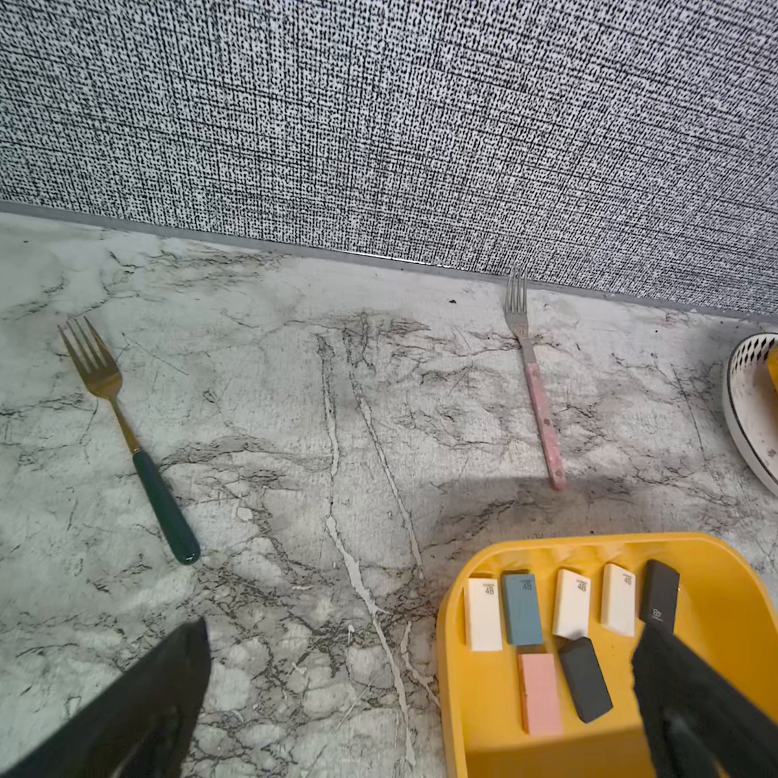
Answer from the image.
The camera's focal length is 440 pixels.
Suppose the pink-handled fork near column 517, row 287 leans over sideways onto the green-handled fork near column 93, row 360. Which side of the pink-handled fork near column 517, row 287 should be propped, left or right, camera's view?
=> Left
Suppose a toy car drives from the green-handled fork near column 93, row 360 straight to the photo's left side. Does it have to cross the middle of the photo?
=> No
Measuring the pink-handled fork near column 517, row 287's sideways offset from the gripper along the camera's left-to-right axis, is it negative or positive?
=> Positive
